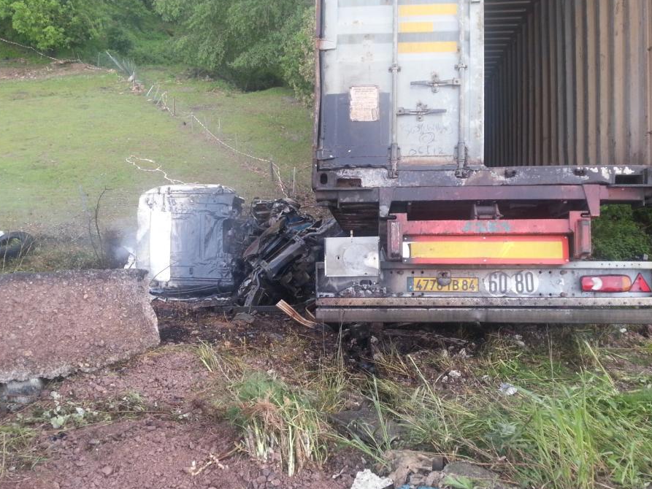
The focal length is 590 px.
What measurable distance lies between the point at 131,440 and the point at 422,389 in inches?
65.6

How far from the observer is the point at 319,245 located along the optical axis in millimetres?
6117

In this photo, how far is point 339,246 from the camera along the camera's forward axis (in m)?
3.94

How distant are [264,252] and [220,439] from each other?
3556 mm

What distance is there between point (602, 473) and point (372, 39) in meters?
2.91

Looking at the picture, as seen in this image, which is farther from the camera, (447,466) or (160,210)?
(160,210)

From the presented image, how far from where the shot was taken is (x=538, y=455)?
8.36ft

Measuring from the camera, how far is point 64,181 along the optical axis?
1051 cm

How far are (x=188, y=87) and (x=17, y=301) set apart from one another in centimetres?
1748

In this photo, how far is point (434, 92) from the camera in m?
3.96

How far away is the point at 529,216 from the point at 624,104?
1.00 meters

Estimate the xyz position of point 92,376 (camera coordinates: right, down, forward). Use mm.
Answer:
(-1390, 784, 3524)

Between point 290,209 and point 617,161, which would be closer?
point 617,161

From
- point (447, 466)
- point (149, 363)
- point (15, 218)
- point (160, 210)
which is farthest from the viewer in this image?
point (15, 218)

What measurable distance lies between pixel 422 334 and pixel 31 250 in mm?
4924

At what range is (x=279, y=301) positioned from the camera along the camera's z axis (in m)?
5.54

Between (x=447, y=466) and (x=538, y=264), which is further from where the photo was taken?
(x=538, y=264)

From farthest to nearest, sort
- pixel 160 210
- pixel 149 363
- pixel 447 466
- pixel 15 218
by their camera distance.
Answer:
pixel 15 218, pixel 160 210, pixel 149 363, pixel 447 466

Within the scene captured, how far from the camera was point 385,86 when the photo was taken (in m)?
3.98

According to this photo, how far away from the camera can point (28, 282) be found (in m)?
3.66

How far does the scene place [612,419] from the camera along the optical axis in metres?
2.97

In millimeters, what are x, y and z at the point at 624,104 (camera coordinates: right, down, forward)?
(2101, -989, 4176)

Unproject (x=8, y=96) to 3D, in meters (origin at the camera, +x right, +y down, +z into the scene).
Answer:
(-9.42, -4.38, 17.57)
